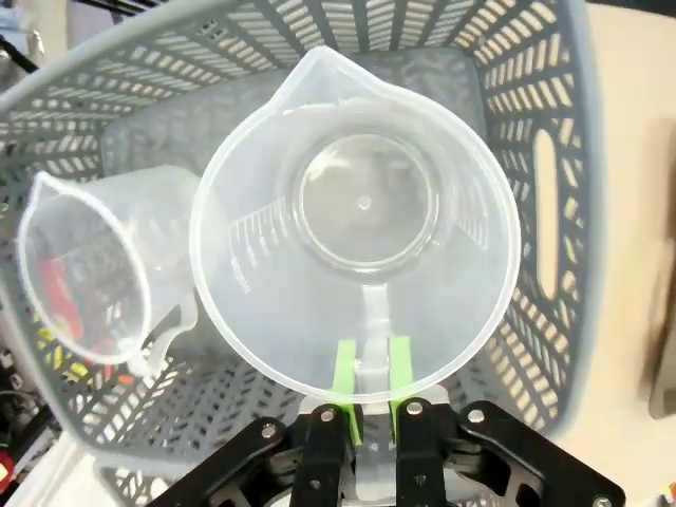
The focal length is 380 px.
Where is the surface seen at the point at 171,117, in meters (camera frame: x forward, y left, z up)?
(0.238, 0.118, 0.099)

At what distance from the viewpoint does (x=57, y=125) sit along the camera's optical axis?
0.183 meters

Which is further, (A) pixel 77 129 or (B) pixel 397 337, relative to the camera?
(A) pixel 77 129

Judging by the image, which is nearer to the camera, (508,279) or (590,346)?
(508,279)

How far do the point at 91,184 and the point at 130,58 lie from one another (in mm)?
63

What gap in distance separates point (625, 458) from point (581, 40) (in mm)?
464

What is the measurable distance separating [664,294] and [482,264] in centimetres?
27.5

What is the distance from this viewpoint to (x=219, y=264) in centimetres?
11.6

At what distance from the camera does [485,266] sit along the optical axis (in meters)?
0.121

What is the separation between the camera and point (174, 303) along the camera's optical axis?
20.6 centimetres

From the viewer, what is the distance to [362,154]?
0.649 feet

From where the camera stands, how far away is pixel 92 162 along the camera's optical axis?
0.802ft

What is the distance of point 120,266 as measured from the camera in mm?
227

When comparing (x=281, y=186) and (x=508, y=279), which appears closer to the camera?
(x=508, y=279)

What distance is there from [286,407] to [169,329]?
0.097m

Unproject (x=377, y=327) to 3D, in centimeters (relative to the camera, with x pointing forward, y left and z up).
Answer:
(16.0, -1.5, -2.9)

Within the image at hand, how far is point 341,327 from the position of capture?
0.161 meters

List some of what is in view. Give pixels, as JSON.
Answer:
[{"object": "beaker", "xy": [360, 210]}]
